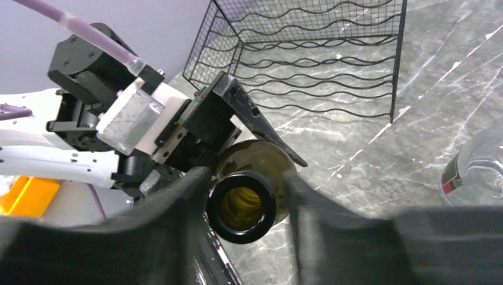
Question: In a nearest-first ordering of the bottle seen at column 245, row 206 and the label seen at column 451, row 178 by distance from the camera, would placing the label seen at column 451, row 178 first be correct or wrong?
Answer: Wrong

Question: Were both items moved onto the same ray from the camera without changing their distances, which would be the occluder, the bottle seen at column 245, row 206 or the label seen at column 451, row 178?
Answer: The bottle

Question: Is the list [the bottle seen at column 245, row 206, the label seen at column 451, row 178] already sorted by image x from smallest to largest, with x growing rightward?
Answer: Yes

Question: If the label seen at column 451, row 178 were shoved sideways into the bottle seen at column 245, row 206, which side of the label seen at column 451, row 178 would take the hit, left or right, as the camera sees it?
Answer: Left

